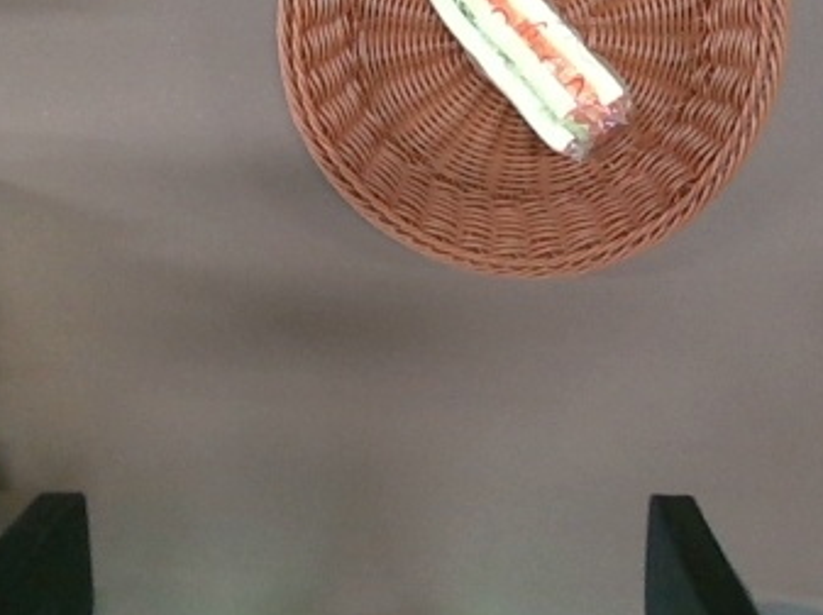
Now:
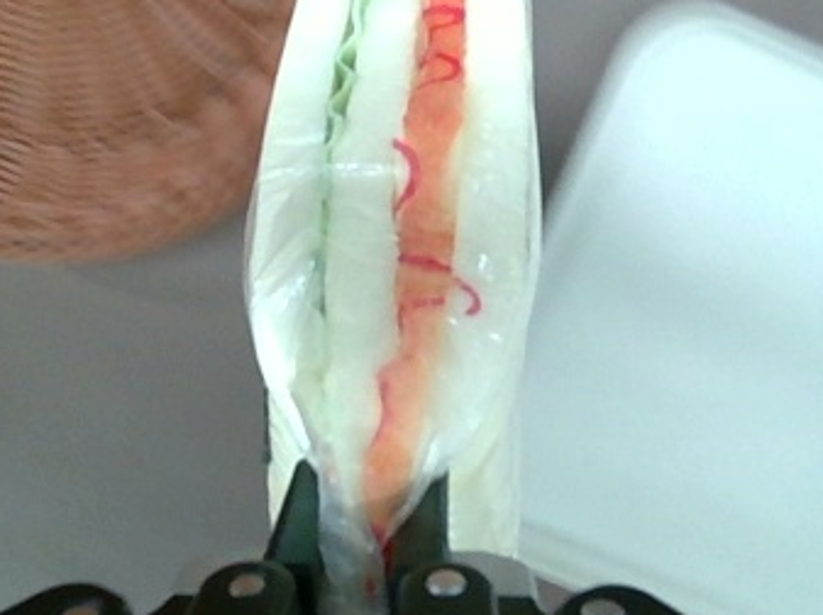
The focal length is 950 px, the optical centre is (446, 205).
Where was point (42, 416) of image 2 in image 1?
[592, 379]
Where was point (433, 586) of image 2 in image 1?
on the gripper
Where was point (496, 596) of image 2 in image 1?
on the gripper
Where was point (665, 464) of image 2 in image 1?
out of view
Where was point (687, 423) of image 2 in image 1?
out of view
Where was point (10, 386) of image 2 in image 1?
[565, 366]
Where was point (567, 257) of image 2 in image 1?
out of view
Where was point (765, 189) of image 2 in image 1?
out of view
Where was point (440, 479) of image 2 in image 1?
moved
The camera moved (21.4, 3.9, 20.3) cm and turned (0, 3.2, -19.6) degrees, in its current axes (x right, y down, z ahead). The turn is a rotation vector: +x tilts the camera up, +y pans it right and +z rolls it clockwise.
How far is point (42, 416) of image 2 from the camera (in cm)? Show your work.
Same point in image 1: (592, 379)
Lens distortion: small
With the camera's turn undone = (592, 379) rotated by (0, -3.2, 19.6) degrees = (473, 408)
Disparity in x = 473 - 42 = 431 px
Pixels from centre = 473 - 446 = 27 px
Depth = (focal length · move right - pixels from centre · move ahead) / disparity = (950 · 21.4 - 27 · 20.3) / 431 = (20330 - 548.1) / 431 = 19781.9 / 431 = 45.9 cm
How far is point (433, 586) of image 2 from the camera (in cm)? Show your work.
Same point in image 1: it moves with the camera, so can't triangulate
Depth ≈ 11.6 cm
